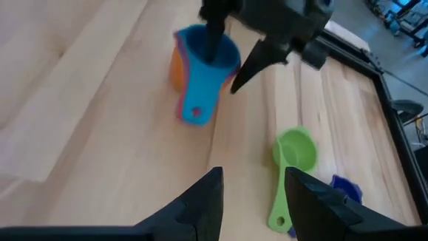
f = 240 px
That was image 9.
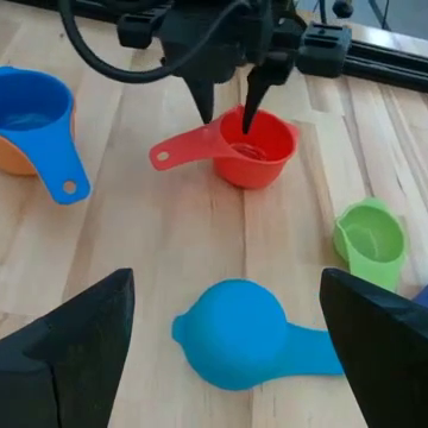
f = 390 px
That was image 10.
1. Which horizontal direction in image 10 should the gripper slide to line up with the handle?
left
